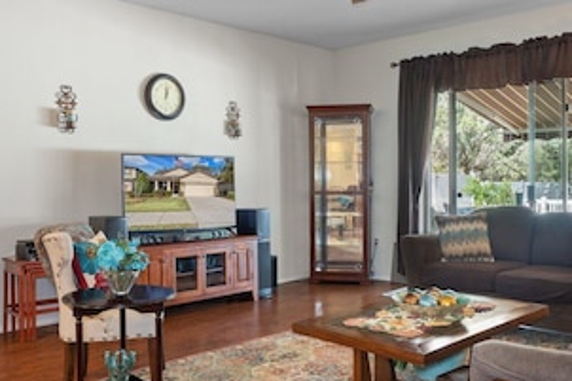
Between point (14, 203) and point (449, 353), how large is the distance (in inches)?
141

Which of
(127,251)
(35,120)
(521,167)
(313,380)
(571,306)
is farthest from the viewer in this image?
(521,167)

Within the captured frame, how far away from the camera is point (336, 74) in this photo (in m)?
7.07

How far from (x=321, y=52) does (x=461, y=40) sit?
5.72ft

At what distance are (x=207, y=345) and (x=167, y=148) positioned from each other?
218cm

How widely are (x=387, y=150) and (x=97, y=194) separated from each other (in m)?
3.19

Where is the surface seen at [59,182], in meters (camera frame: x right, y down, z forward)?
(-1.86, -0.06, 4.80)

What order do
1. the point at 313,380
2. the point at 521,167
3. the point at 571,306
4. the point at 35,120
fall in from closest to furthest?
1. the point at 313,380
2. the point at 571,306
3. the point at 35,120
4. the point at 521,167

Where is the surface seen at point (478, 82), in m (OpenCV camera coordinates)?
(1.91, -1.07, 5.67)

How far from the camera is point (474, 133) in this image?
595 cm

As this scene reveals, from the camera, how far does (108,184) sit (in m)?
5.09

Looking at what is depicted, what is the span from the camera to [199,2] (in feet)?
16.9

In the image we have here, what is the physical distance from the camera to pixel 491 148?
229 inches

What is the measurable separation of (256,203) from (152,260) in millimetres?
1708

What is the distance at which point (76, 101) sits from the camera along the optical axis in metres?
4.89

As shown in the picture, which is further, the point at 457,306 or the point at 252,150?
the point at 252,150

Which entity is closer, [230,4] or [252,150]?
[230,4]

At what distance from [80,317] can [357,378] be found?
1.26m

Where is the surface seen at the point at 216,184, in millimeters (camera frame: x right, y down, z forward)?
(-648, -54, 5478)

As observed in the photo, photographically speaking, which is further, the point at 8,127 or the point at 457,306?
the point at 8,127

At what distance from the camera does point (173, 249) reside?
4925 millimetres

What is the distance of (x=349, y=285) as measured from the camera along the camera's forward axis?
6.28 metres

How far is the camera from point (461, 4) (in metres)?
5.13
